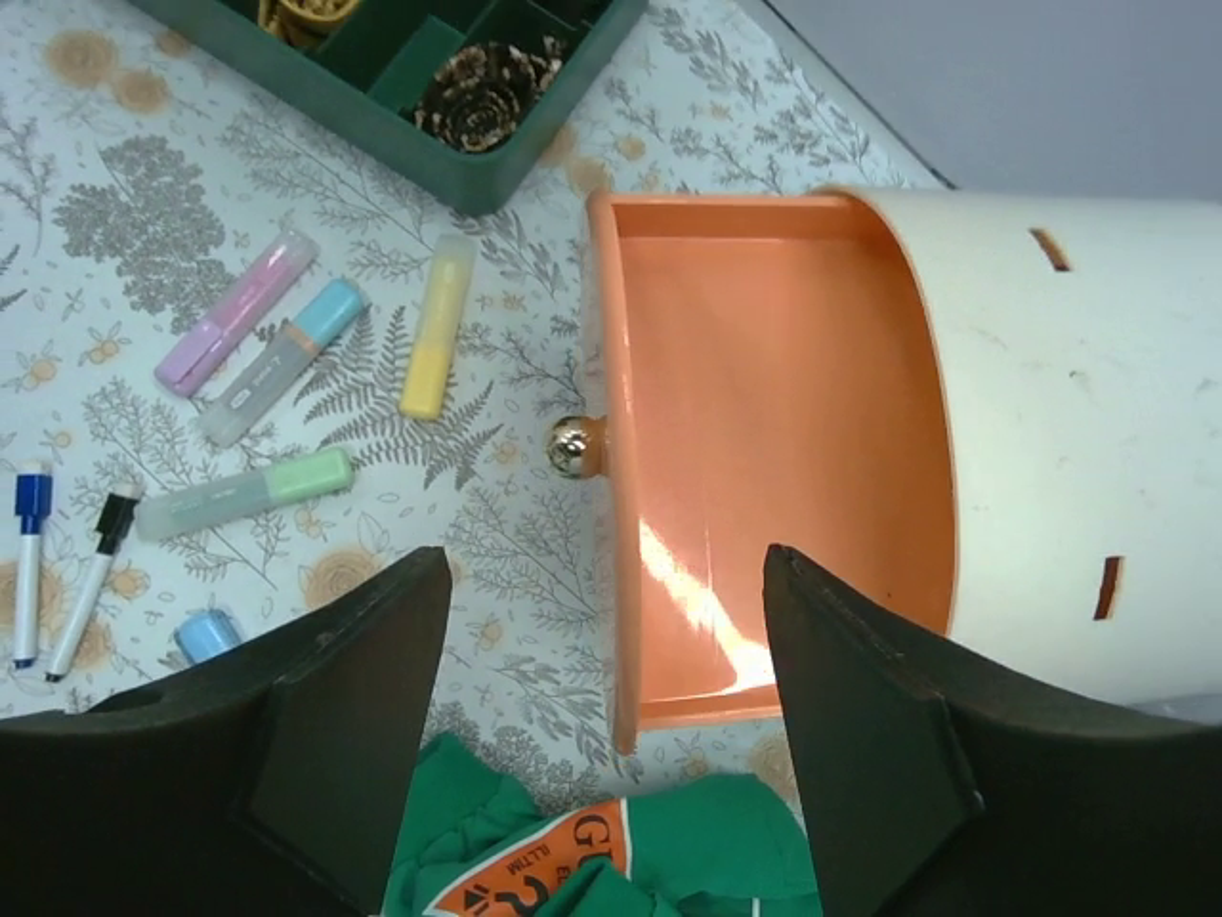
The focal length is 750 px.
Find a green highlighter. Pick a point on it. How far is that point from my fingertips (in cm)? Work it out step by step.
Where the fingertips would meet: at (604, 563), depth ≈ 14.9 cm
Green highlighter: at (210, 505), depth ≈ 41.3 cm
Forward = object depth - fingertip depth = 41.3 - 14.9 = 26.4 cm
Right of the fingertips ≈ -22.1 cm
Down from the fingertips ≈ 0.2 cm
Straight-line distance = sqrt(forward^2 + right^2 + down^2) = sqrt(26.4^2 + (-22.1)^2 + 0.2^2) = 34.4 cm
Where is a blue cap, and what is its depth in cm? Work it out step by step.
Position in the image: (333, 310)
Opposite edges: (307, 335), (355, 286)
Size in pixels = sqrt((355 - 307)^2 + (335 - 286)^2) = 69 px
True size ≈ 4.0 cm
Depth = focal length * true size / size in pixels = 750 * 4.0 / 69 = 43.5 cm
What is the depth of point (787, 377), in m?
0.297
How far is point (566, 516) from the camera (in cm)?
45.7
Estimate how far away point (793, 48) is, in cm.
54.2
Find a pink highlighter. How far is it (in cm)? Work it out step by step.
Position in the image: (218, 333)
Opposite edges: (168, 387), (307, 237)
Size in pixels = sqrt((307 - 168)^2 + (387 - 237)^2) = 205 px
True size ≈ 11.9 cm
Depth = focal length * true size / size in pixels = 750 * 11.9 / 205 = 43.5 cm
